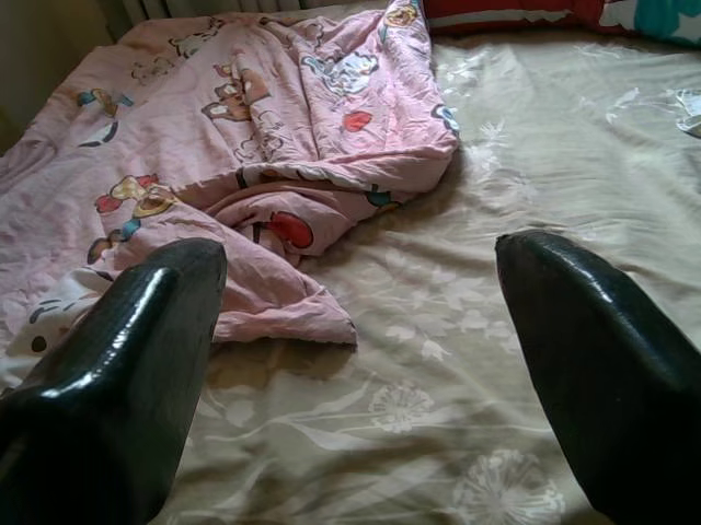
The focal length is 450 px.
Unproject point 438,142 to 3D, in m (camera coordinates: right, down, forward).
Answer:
(0.134, -0.170, 0.633)

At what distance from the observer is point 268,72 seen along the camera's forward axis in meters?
0.976

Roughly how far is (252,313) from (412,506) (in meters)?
0.239

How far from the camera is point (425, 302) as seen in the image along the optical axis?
0.499 meters

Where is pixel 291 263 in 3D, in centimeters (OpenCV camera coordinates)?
(-6.8, 0.4, 54.1)

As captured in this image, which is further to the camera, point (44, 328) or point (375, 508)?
point (44, 328)

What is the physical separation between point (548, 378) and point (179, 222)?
514mm

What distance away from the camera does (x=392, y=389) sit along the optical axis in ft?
1.399

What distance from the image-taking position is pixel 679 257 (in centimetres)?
49.1

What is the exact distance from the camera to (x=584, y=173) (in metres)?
0.623

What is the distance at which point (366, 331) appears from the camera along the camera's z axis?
1.570 feet

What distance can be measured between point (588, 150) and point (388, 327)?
17.40 inches

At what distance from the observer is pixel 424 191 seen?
2.040 ft

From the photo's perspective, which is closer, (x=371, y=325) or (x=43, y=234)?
(x=371, y=325)

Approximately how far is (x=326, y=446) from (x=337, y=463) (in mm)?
18

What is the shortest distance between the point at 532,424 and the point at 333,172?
0.363 meters

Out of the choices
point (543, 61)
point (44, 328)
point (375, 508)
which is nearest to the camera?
point (375, 508)

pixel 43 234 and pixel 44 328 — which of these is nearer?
pixel 44 328

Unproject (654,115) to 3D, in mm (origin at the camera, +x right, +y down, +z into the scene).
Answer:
(499, -234, 700)

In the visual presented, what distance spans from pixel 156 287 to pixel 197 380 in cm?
2.6

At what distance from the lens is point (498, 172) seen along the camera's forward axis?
64.6 centimetres

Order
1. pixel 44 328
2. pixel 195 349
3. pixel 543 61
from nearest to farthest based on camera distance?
pixel 195 349
pixel 44 328
pixel 543 61

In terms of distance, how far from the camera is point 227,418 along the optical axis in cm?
42.6
